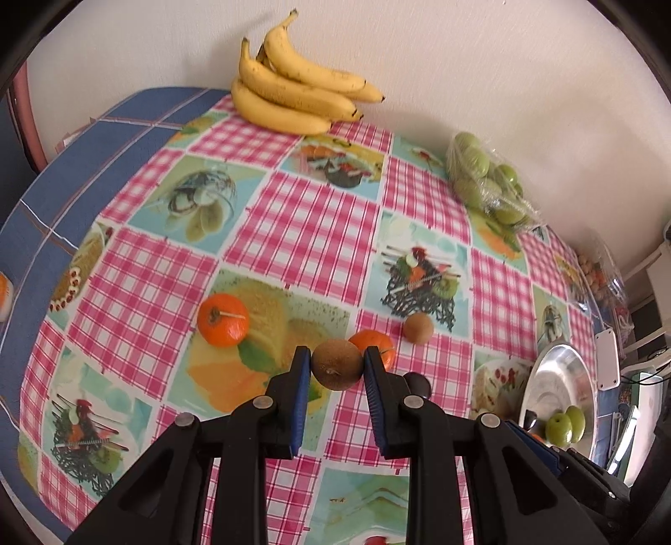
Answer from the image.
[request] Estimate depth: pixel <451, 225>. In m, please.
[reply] 0.292 metres
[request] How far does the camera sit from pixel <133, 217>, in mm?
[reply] 197 millimetres
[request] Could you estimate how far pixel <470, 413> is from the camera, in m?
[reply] 0.196 metres
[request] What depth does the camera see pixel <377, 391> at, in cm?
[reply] 9.0 centimetres
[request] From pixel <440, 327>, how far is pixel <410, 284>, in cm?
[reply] 5.0 centimetres
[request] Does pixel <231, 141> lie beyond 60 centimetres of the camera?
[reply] no
